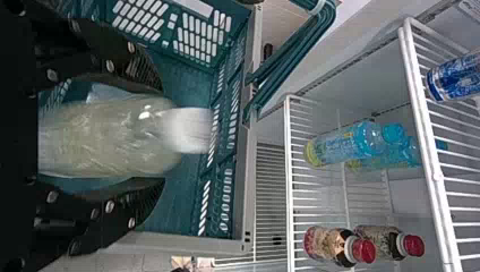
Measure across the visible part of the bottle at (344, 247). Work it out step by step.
Real size ≈ 13.1 cm
Endpoints: (303, 238), (375, 255)
Size in the image = √((375 - 303)² + (255 - 238)²) = 74 px
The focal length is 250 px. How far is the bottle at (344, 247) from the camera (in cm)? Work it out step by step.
Distance = focal length × real size / size in the image = 250 × 13.1 / 74 = 44.3 cm
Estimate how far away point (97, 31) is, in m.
0.119
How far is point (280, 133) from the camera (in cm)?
91.3
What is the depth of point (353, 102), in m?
0.634
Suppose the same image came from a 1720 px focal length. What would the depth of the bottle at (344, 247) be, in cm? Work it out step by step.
Distance = focal length × real size / size in the image = 1720 × 13.1 / 74 = 304.5 cm
